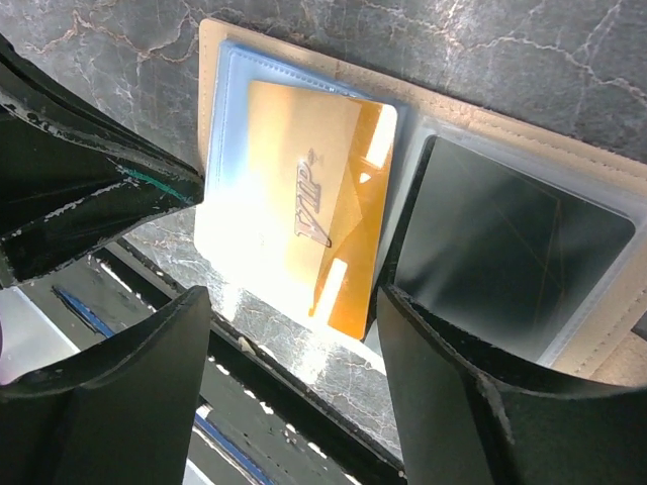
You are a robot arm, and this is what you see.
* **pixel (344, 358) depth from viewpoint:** 18.5 cm
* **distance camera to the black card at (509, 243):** 12.5 cm
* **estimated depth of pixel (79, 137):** 13.1 cm
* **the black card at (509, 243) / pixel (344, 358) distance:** 8.9 cm
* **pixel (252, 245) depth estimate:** 17.4 cm
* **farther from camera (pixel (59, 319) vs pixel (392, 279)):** pixel (59, 319)
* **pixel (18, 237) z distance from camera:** 14.4 cm
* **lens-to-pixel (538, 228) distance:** 12.0 cm
